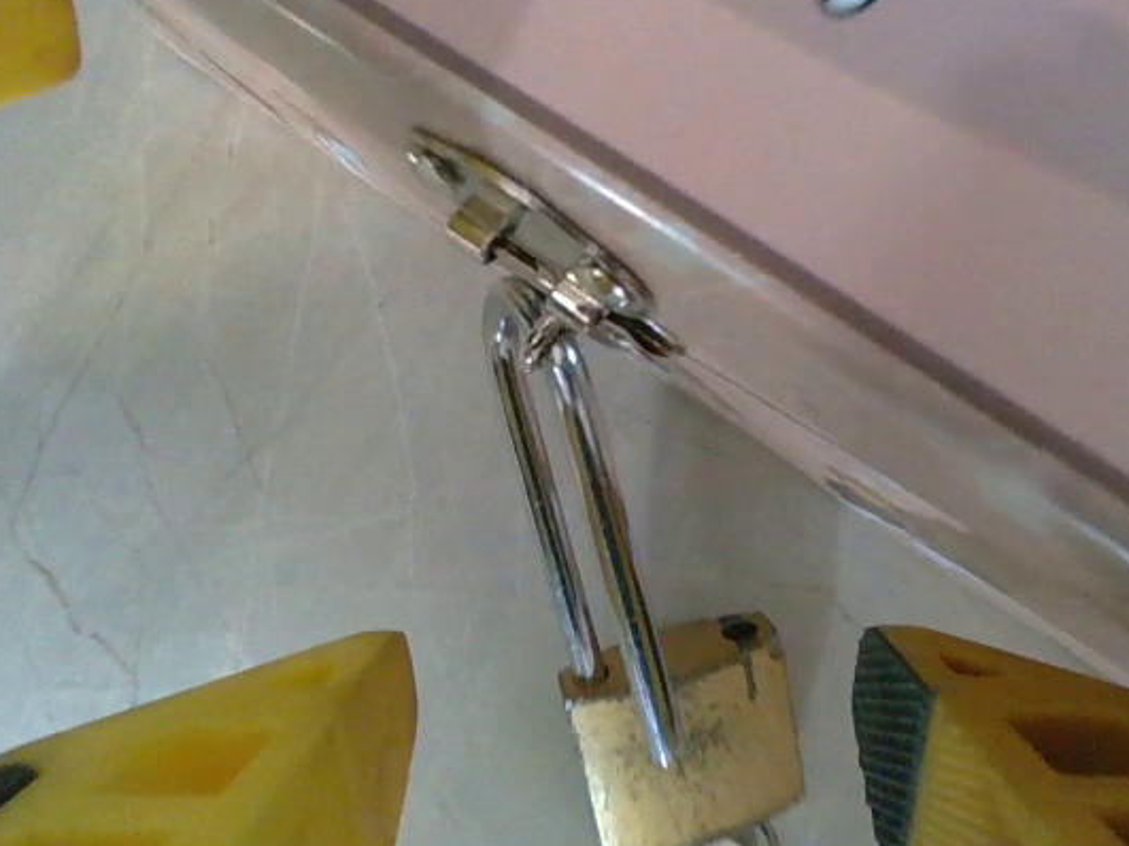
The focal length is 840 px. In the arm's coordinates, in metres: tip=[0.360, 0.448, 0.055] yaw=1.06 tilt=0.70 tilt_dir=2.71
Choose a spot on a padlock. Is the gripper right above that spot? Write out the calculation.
Padlock: pixel (687, 753)
Where the gripper would land: (644, 662)
Gap right in the picture ≈ 0.005 m
Gap up in the picture ≈ -0.013 m
Picture right, in the arm's axes = (cos(yaw), sin(yaw)) = (cos(1.06), sin(1.06)) = (0.489, 0.872)
Picture up, in the arm's axes = (-sin(yaw), cos(yaw)) = (-0.872, 0.489)
Move = gap right * picture right + gap up * picture up = 0.005 * (0.489, 0.872) + (-0.013) * (-0.872, 0.489) = (0.014, -0.002) m
New position = tip + move = (0.360, 0.448) + (0.014, -0.002) = (0.374, 0.446) m
Length of the move = sqrt(0.014^2 + (-0.002)^2) = 0.014 m
Lined up (within 0.02 m)? 0.014 < 0.02, so yes
